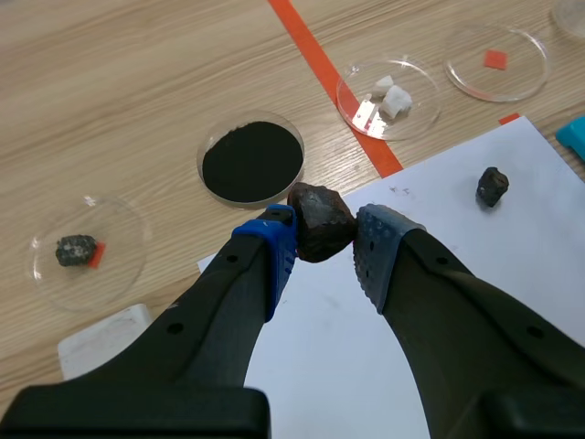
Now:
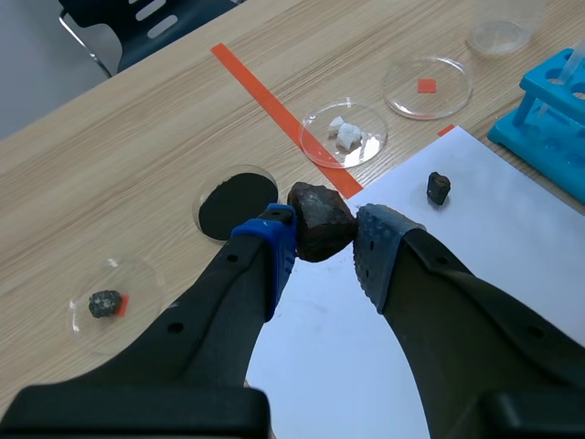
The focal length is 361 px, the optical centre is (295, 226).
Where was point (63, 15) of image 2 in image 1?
out of view
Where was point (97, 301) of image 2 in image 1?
[67, 247]
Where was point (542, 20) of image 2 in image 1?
out of view
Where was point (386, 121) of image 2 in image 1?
[441, 92]
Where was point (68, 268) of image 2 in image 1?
[34, 197]
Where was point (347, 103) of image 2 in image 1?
[402, 63]
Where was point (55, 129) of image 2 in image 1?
[33, 17]
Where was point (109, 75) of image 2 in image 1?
out of view
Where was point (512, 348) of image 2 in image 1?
on the gripper
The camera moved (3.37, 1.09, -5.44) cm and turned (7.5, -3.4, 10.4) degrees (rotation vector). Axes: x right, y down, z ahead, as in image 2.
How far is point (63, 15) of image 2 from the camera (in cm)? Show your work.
In image 1: out of view, so can't triangulate
Estimated depth ≈ 85.9 cm
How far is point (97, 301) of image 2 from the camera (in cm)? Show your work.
In image 1: (67, 247)
Lens distortion: small
Without the rotation = (67, 247) rotated by (-7.5, 3.4, -10.4) degrees = (103, 332)
Shift in y = 332 − 301 = 31 px
Pixels from centre = 332 − 226 = 106 px
Depth = (focal length × move down − pixels from centre × move ahead) / shift = (361 × 1.09 − 106 × (-5.44)) / 31 = (393.49 − (-576.64)) / 31 = 970.13 / 31 = 31.3 cm
